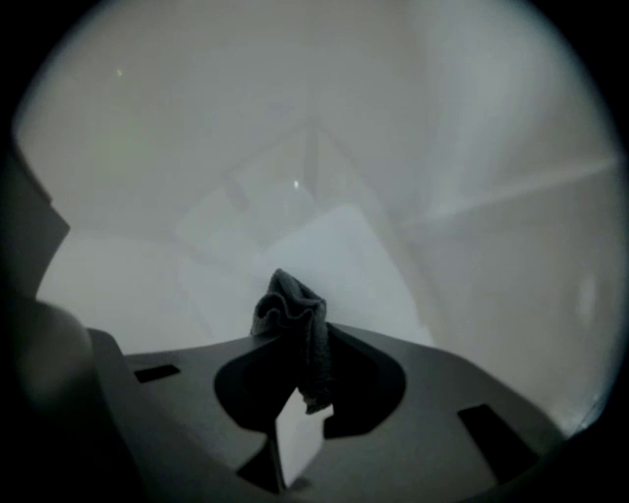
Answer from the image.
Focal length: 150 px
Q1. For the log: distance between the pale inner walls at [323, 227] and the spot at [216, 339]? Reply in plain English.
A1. It comes to 0.149 m.

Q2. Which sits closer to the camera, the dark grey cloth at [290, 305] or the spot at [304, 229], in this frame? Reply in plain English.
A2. That's the dark grey cloth at [290, 305].

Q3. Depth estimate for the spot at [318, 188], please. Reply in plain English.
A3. 0.121 m or so.

